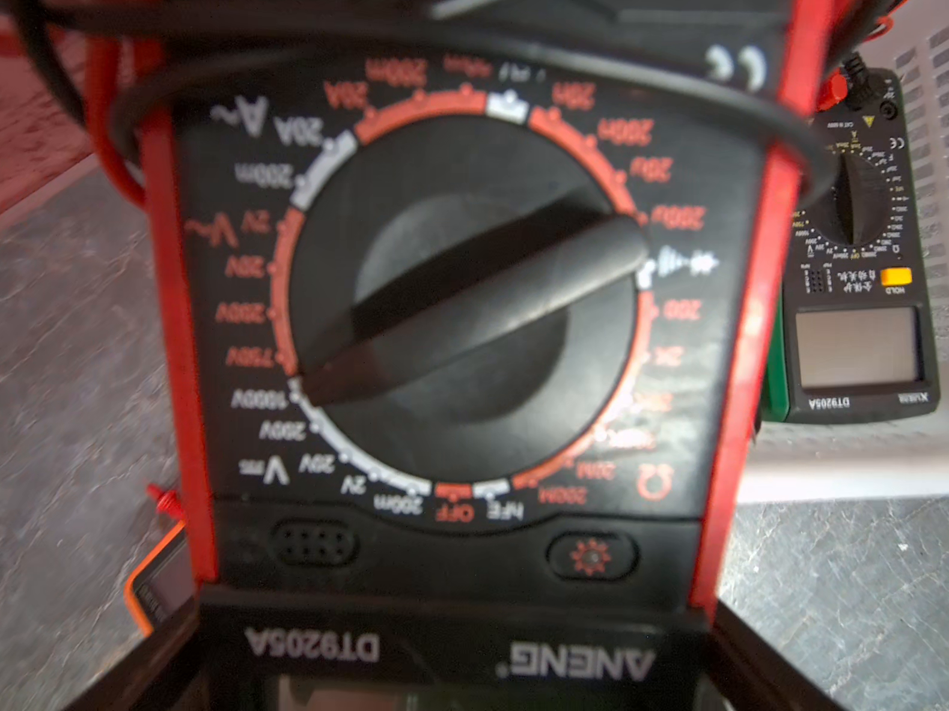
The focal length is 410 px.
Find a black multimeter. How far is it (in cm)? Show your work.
Location: (853, 369)
Endpoints: (850, 97), (850, 422)
Size in pixels = 422 - 97 = 325 px
True size ~ 15.2 cm
Depth = focal length * true size / size in pixels = 410 * 15.2 / 325 = 19.2 cm
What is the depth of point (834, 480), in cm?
17.0
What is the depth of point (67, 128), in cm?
30.7
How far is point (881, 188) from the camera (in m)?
0.203
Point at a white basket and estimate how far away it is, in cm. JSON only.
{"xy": [909, 459], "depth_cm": 17.3}
